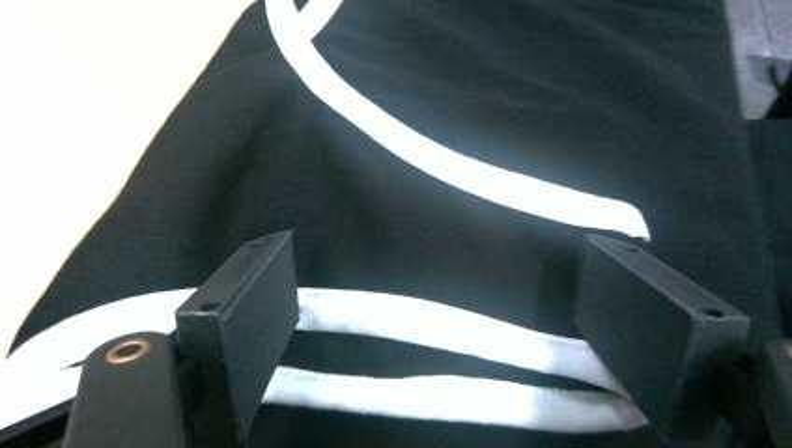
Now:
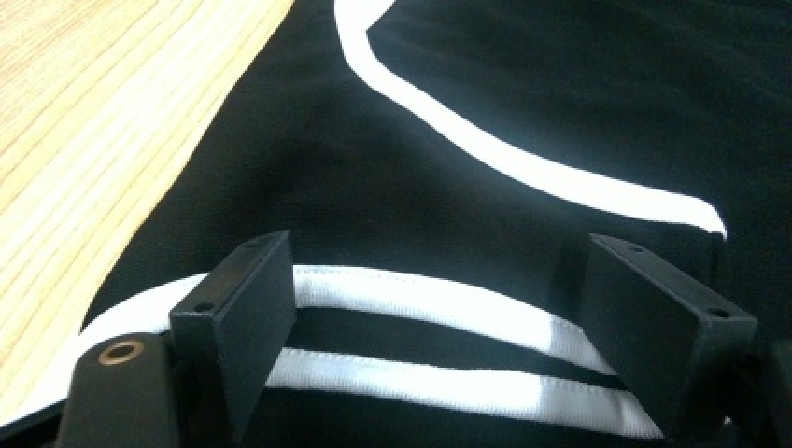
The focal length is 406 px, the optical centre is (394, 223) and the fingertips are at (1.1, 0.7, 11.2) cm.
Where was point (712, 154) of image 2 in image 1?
[638, 155]
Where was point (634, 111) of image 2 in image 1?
[568, 116]
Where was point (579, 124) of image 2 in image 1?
[520, 130]
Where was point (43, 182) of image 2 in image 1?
out of view
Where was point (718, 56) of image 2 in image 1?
[644, 60]
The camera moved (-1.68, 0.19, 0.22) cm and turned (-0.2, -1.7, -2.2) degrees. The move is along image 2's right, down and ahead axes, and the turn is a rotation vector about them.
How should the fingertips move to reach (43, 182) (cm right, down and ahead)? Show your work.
In image 1: out of view, so can't triangulate
Estimated depth ≈ 12.7 cm
Right of the camera = (x − centre x) × depth ÷ focal length = (43 − 394) × 12.7 ÷ 406 = -11.0 cm
Down from the camera = (y − centre y) × depth ÷ focal length = (182 − 223) × 12.7 ÷ 406 = -1.3 cm
From the fingertips = (right, down, depth) − fingertips = (-11.0, -1.3, 12.7) − (1.1, 0.7, 11.2) = (-12.1, -2.0, 1.5) cm
Between the fingers? no
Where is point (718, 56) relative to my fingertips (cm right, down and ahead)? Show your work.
In image 1: (644, 60)
Lens distortion: small
With the camera's turn undone = (644, 60) rotated by (0.2, 1.7, 2.2) degrees = (668, 65)
Disparity in x = 668 − 718 = -50 px
Pixels from centre = 668 − 394 = 274 px
Depth = (focal length × move right − pixels from centre × move ahead) ÷ disparity = (406 × (-1.68) − 274 × 0.22) ÷ (-50) = (-682.08 − 60.28) ÷ (-50) = -742.36 ÷ (-50) = 14.8 cm
Right of the camera ≈ 12.0 cm
Down from the camera ≈ -6.2 cm
From the fingertips = (right, down, depth) − fingertips = (12.0, -6.2, 14.8) − (1.1, 0.7, 11.2) = (10.9, -6.9, 3.6) cm
Between the fingers? no
